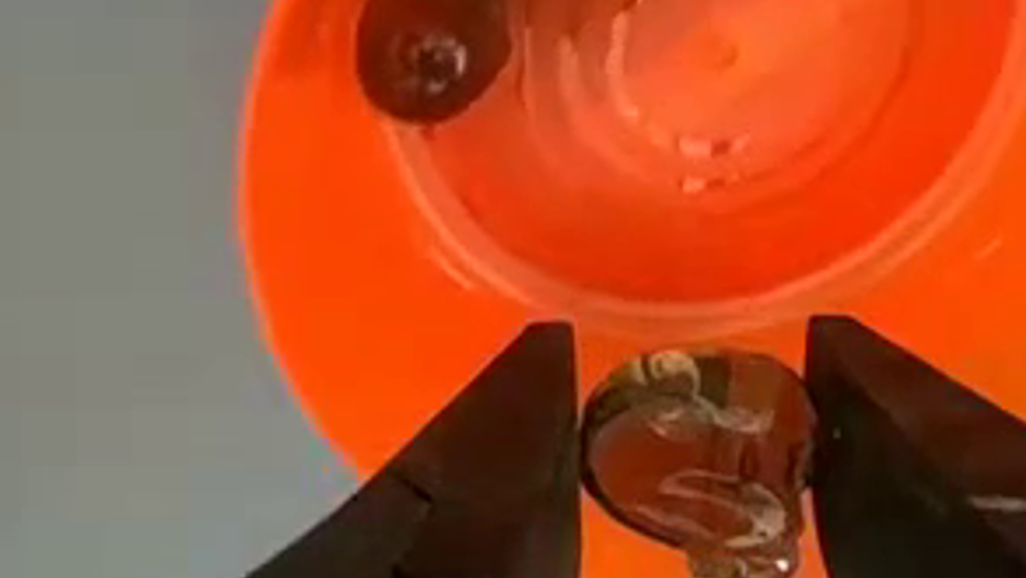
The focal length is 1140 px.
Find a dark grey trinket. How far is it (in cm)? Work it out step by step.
Position in the image: (695, 443)
Endpoints: (696, 352), (696, 576)
Size in pixels = 576 - 352 = 224 px
Physical size: about 1.9 cm
Depth = focal length * physical size / size in pixels = 1140 * 1.9 / 224 = 9.7 cm
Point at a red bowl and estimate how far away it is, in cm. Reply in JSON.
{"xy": [337, 169], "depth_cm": 13.0}
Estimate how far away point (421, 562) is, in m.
0.06
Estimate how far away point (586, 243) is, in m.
0.16
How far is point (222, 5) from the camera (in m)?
0.14
